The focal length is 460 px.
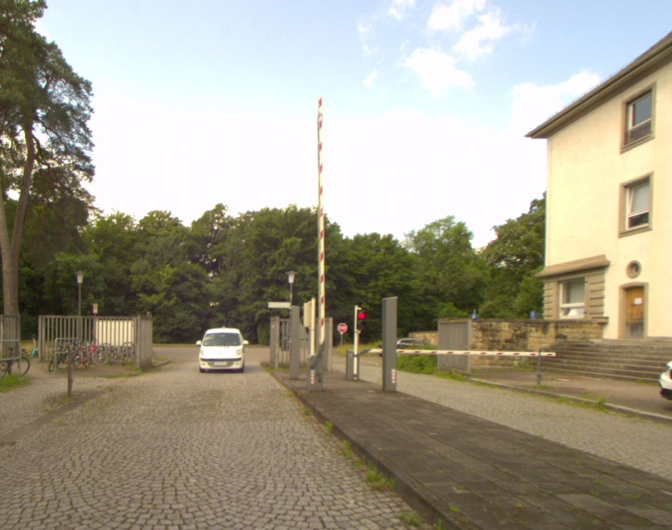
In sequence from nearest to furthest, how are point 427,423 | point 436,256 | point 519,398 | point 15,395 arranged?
point 427,423
point 15,395
point 519,398
point 436,256

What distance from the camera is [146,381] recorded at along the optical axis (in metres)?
14.0

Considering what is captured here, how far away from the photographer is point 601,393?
14894 mm

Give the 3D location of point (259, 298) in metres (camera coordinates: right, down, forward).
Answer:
(-10.49, 4.33, 61.10)

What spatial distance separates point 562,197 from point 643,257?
5.92m

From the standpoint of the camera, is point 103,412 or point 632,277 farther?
point 632,277

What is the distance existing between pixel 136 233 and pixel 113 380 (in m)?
53.4

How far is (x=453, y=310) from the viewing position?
261 ft

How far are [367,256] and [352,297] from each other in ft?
23.2

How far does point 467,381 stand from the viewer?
18976mm

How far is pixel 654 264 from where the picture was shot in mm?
21602

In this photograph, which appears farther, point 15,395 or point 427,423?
point 15,395

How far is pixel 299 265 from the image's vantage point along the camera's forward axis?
5905 centimetres

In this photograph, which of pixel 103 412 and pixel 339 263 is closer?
pixel 103 412

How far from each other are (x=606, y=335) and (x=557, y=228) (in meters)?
6.10

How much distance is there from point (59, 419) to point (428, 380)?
541 inches

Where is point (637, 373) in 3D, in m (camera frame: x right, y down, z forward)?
(9.16, 3.62, 17.37)

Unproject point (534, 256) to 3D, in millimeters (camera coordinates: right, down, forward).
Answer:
(20609, -424, 59610)

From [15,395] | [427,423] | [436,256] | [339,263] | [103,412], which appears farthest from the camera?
[436,256]

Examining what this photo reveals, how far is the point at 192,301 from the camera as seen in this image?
2328 inches

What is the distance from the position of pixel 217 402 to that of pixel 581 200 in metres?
21.5

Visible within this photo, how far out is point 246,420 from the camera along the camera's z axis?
8.17 m

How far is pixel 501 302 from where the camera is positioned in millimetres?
61341
